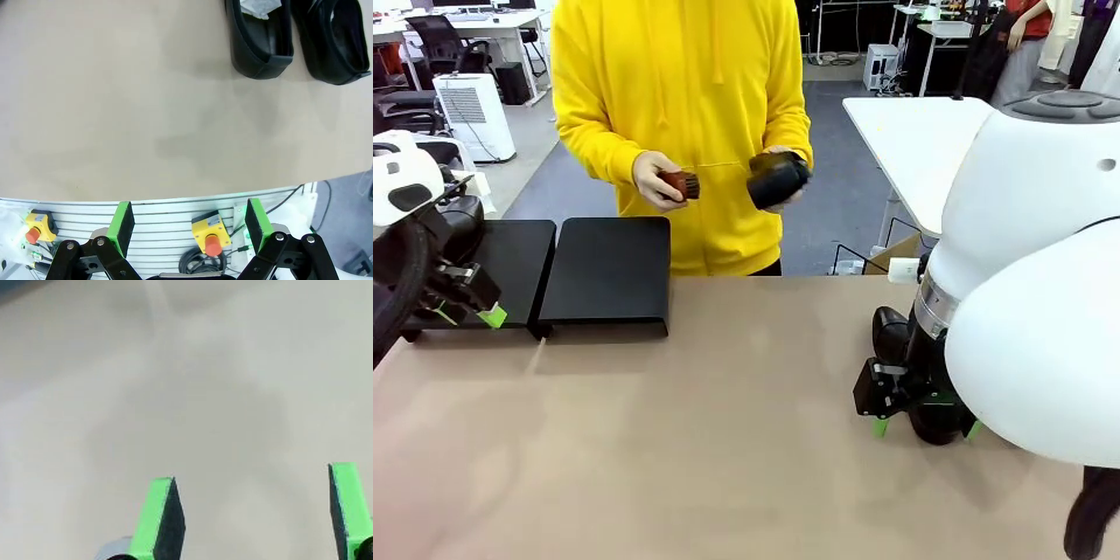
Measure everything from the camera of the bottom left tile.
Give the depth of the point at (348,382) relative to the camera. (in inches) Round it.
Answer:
13
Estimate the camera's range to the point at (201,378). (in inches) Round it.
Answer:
14
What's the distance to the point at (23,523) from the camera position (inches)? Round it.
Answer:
15
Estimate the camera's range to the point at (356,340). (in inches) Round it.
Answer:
13
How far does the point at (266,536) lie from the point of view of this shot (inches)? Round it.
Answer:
14
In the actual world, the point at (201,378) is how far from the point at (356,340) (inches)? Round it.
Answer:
5
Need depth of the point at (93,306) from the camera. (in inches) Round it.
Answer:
13
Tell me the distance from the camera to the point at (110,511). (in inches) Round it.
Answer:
14
